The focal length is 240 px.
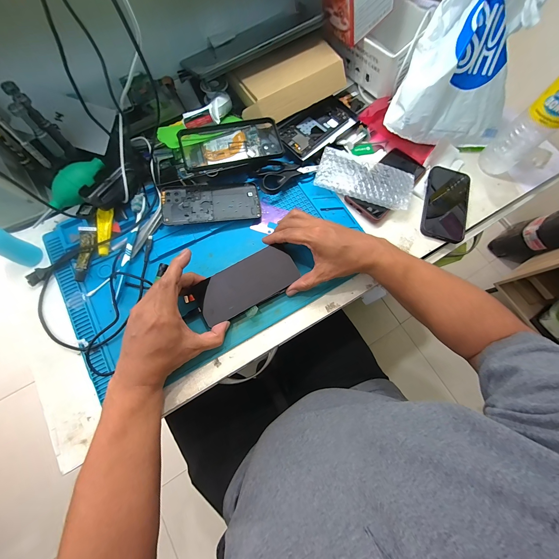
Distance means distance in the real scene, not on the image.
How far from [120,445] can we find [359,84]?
76.2 cm

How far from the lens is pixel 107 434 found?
0.278 metres

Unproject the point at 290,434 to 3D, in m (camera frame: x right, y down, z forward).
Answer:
(0.015, 0.219, 0.343)

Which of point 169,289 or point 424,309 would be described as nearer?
point 169,289

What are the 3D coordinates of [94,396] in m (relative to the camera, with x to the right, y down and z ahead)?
(-0.258, 0.163, 0.340)

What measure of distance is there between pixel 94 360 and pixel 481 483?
448 mm

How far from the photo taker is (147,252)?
0.393 m

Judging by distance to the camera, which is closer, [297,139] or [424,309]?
[424,309]

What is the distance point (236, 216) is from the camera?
0.420 meters

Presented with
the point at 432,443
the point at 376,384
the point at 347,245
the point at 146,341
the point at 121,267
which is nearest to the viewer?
the point at 432,443

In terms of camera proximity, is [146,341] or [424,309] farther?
[424,309]

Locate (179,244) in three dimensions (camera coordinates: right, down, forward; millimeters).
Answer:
(-166, -59, 403)

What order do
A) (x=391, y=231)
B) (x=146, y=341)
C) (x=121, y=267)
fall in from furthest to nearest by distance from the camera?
1. (x=391, y=231)
2. (x=121, y=267)
3. (x=146, y=341)

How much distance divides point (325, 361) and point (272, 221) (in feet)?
1.180

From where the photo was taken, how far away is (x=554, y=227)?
1030 mm

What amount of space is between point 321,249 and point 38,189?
47.9 centimetres

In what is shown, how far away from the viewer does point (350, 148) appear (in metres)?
0.485

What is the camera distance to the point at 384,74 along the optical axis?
46.8cm

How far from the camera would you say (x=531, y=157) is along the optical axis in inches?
19.82

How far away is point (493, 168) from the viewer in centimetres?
47.7

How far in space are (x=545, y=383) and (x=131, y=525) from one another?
17.85 inches

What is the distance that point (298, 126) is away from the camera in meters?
0.487
